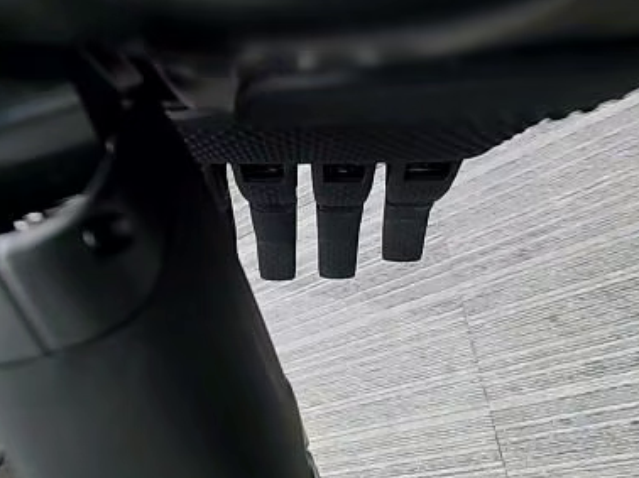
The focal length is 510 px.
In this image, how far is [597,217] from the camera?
63.5cm

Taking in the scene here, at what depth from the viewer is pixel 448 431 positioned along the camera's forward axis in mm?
647

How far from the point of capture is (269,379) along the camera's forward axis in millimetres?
67

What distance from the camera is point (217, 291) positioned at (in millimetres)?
59

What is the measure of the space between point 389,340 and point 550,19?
71.2cm

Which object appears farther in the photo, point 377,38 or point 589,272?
point 589,272

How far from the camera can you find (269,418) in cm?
6.5

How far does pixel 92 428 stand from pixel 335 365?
746 millimetres

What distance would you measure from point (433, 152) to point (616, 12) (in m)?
0.036

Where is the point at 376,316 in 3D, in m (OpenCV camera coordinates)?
(0.084, 0.117, 0.762)

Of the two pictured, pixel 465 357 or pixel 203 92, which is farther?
pixel 465 357

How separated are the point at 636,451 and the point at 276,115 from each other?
2.064 ft

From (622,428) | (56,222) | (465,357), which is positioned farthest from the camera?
(465,357)

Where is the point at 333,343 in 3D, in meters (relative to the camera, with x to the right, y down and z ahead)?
(0.021, 0.165, 0.789)

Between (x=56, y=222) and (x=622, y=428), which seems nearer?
(x=56, y=222)

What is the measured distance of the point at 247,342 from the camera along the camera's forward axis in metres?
0.062

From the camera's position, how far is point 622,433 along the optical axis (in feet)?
1.782

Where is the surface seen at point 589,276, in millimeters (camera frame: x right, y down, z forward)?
(323, 45, 617)

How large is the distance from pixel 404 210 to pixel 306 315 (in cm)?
71.2

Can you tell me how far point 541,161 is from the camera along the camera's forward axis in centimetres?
69.6

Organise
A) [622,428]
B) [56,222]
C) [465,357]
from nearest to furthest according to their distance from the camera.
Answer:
[56,222], [622,428], [465,357]

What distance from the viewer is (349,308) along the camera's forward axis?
79.5 centimetres
